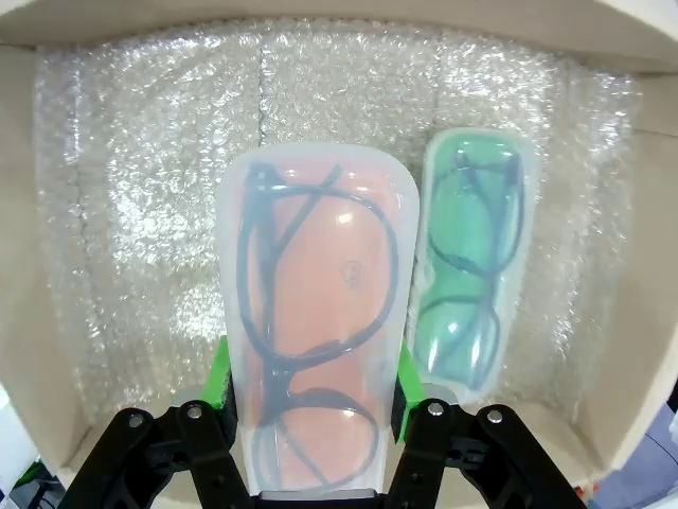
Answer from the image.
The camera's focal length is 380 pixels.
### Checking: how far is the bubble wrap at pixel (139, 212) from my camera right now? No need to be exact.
20 cm

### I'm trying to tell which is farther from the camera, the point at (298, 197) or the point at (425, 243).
the point at (425, 243)

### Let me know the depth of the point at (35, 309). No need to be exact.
17 cm

